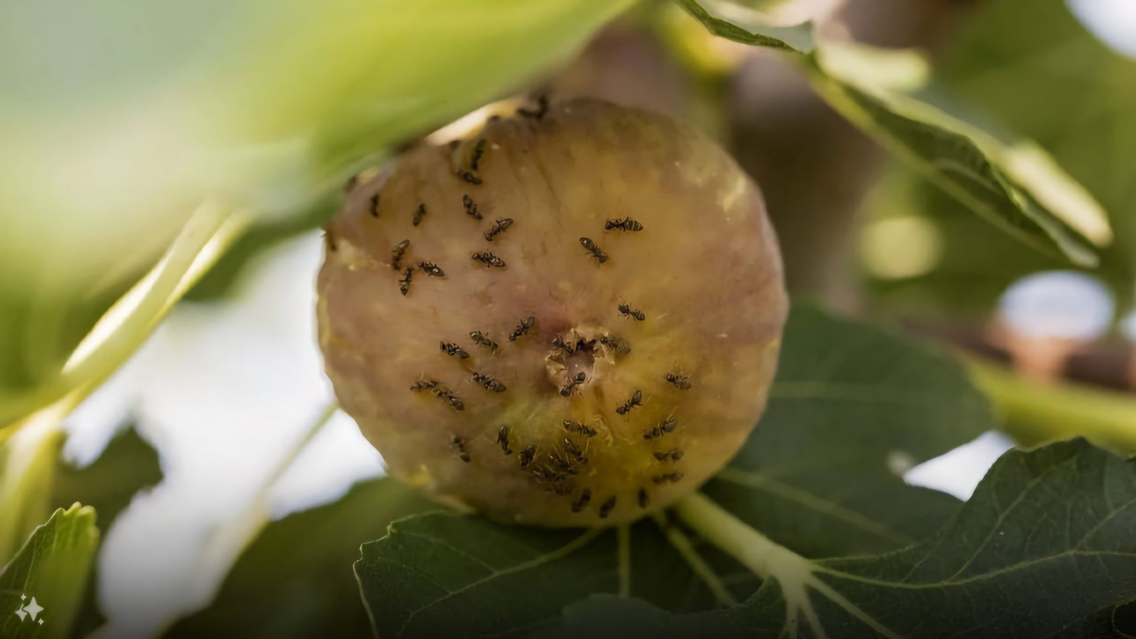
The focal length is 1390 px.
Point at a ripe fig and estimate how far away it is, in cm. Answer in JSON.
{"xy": [557, 315], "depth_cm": 13.2}
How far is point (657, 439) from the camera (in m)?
0.14
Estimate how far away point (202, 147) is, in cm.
10.6
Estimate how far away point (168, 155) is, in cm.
10.5
